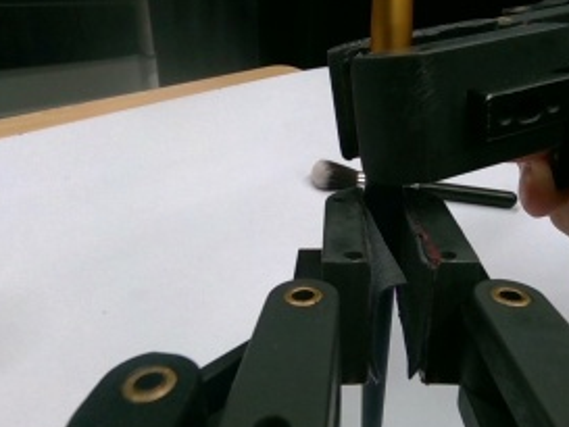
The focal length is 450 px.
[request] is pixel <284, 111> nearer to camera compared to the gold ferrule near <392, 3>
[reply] no
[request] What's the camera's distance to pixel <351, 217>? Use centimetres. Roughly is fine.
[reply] 8 cm
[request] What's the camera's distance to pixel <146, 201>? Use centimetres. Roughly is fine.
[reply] 32 cm
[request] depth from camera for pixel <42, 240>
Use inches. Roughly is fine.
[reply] 11 in
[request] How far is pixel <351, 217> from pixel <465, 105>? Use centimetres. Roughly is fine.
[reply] 3 cm
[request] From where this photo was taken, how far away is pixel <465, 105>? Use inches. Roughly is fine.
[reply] 3 in
